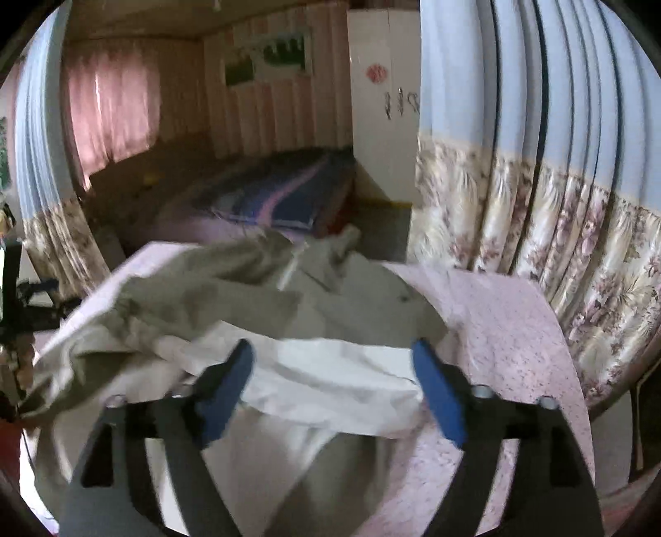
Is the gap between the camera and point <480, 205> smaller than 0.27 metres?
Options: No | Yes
No
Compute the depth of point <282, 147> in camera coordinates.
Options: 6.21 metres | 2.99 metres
2.99 metres
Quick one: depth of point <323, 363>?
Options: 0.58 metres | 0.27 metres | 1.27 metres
0.27 metres
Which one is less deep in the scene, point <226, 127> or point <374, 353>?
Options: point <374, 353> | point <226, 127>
point <374, 353>
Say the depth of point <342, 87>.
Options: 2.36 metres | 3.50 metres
2.36 metres
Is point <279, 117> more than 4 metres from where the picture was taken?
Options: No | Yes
No
